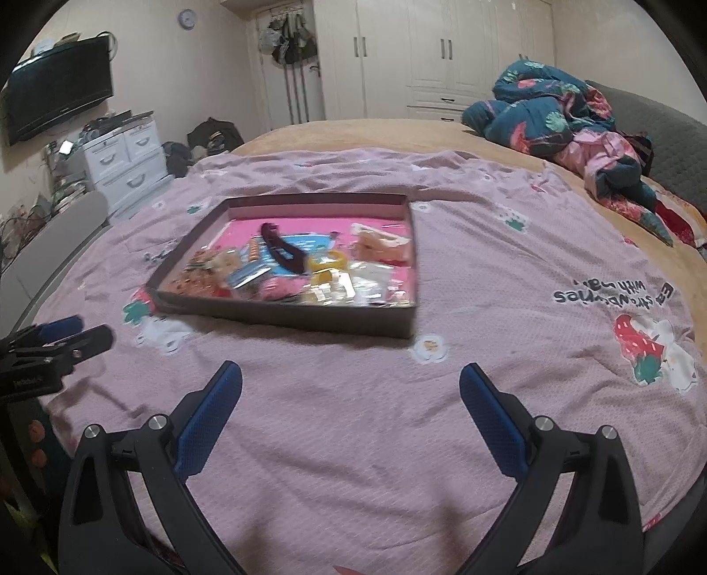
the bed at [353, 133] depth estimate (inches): 40.9
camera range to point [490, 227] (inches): 13.5
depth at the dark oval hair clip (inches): 12.5
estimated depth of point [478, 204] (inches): 15.3
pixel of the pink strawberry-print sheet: [486, 288]
